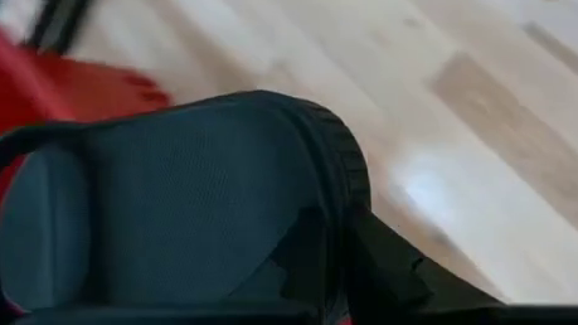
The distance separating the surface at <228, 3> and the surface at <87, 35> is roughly 260 millimetres.
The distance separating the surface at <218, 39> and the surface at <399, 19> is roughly 220 millimetres.
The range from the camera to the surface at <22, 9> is 657 millimetres.
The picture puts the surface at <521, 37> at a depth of 342 millimetres.
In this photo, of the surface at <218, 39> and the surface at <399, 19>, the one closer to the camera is the surface at <399, 19>.
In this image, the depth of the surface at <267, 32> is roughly 461 millimetres.
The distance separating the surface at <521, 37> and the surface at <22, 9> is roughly 718 millimetres.
